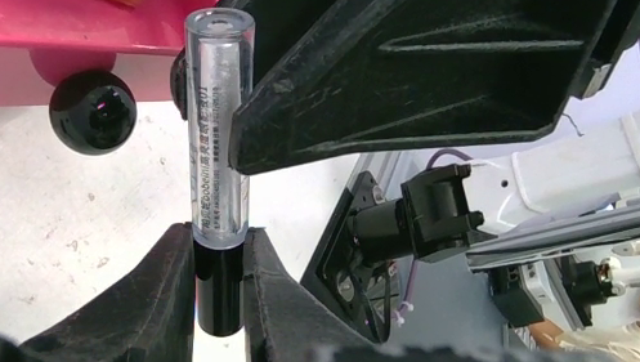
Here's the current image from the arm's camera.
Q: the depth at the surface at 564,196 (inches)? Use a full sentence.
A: The depth of the surface at 564,196 is 20.2 inches.
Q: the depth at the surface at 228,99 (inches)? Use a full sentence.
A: The depth of the surface at 228,99 is 4.4 inches.
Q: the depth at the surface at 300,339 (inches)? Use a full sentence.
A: The depth of the surface at 300,339 is 3.0 inches.
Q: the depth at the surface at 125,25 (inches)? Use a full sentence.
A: The depth of the surface at 125,25 is 9.5 inches.
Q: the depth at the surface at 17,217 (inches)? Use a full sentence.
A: The depth of the surface at 17,217 is 12.1 inches.
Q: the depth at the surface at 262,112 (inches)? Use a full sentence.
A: The depth of the surface at 262,112 is 4.2 inches.
